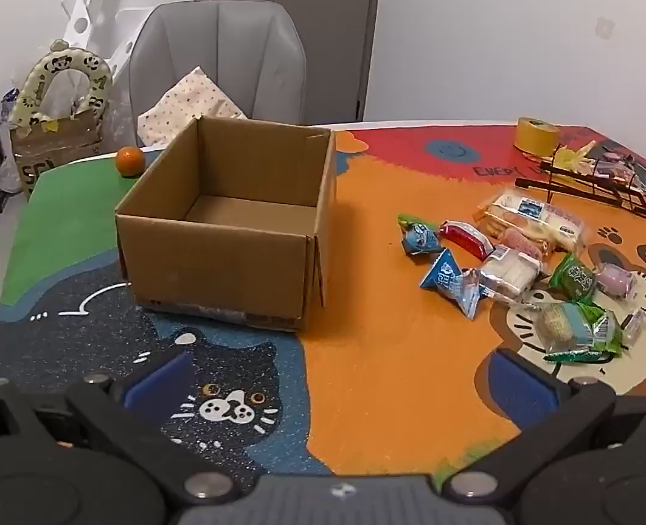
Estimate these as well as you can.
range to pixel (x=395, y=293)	43 centimeters.
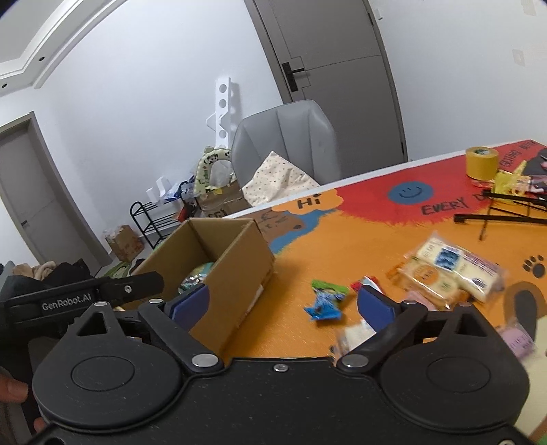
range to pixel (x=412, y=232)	37 centimeters.
